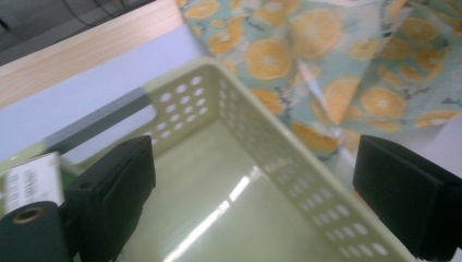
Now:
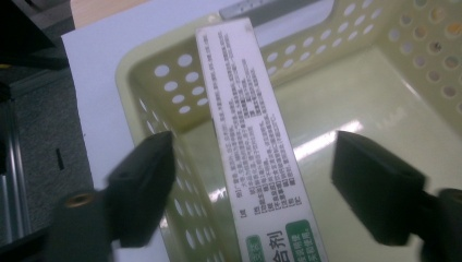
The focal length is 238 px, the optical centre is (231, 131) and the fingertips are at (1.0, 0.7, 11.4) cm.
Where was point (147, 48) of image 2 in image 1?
out of view
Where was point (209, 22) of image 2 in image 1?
[33, 154]
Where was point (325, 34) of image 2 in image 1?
[160, 126]
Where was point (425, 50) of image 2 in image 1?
[239, 126]
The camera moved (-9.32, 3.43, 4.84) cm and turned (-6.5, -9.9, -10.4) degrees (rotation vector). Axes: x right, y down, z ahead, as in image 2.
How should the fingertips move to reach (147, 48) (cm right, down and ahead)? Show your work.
Same point in image 1: out of view, so can't triangulate
Depth ≈ 13.1 cm
Right of the camera = (x − centre x) × depth / focal length = (147 − 231) × 13.1 / 238 = -4.6 cm
Down from the camera = (y − centre y) × depth / focal length = (48 − 131) × 13.1 / 238 = -4.6 cm
Offset = (right, down, depth) − fingertips = (-4.6, -4.6, 13.1) − (1.0, 0.7, 11.4) = (-5.6, -5.3, 1.7) cm
Between the fingers? no
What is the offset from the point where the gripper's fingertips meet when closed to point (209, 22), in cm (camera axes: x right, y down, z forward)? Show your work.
Same point in image 1: (33, 154)
Lens distortion: small
With the camera's turn undone = (33, 154) rotated by (6.5, 9.9, 10.4) degrees = (95, 97)
Parallax in x = 95 − 209 = -114 px
Pixels from centre = 95 − 231 = -136 px
Depth = (focal length × move right − pixels from centre × move ahead) / parallax = (238 × (-9.32) − (-136) × 4.84) / (-114) = (-2218.16 − (-658.24)) / (-114) = -1559.92 / (-114) = 13.7 cm
Right of the camera = (x − centre x) × depth / focal length = (209 − 231) × 13.7 / 238 = -1.3 cm
Down from the camera = (y − centre y) × depth / focal length = (22 − 131) × 13.7 / 238 = -6.3 cm
Offset = (right, down, depth) − fingertips = (-1.3, -6.3, 13.7) − (1.0, 0.7, 11.4) = (-2.3, -7.0, 2.3) cm
Between the fingers? no
